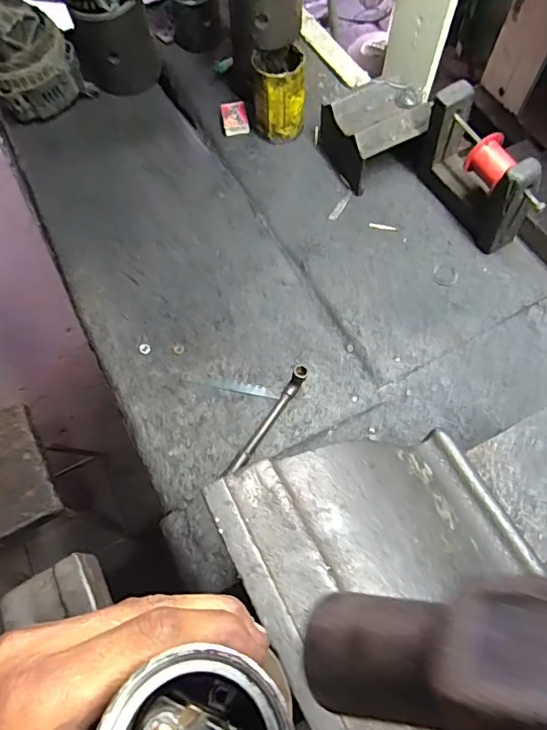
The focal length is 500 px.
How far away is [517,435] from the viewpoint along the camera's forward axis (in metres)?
0.426

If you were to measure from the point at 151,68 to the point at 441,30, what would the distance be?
47.8cm

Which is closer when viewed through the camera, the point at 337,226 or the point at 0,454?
the point at 337,226

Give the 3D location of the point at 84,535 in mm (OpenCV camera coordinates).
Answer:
(-513, 461, 1350)

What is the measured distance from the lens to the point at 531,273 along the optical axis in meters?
0.674

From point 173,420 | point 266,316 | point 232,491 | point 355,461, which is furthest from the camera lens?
point 266,316

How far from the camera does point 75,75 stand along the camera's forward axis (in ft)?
2.609

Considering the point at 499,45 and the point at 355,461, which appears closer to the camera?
the point at 355,461

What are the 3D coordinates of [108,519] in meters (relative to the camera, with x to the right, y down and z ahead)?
(-0.452, 0.423, 1.365)

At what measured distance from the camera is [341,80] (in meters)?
0.818

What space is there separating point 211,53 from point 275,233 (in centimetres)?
41.0

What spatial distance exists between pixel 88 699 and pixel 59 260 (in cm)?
66.5

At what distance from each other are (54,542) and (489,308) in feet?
4.091

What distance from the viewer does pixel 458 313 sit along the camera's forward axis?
651 mm

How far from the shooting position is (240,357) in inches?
24.87

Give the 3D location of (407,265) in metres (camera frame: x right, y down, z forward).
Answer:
(0.182, -0.136, 0.681)

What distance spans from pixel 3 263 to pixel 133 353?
4.703ft

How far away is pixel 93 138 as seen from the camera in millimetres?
817

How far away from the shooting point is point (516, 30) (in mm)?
1022

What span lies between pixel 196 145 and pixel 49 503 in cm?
67.6

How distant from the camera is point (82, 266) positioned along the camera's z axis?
0.708 metres

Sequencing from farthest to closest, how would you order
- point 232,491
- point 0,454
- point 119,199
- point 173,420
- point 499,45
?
point 499,45, point 0,454, point 119,199, point 173,420, point 232,491

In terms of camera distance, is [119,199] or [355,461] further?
[119,199]
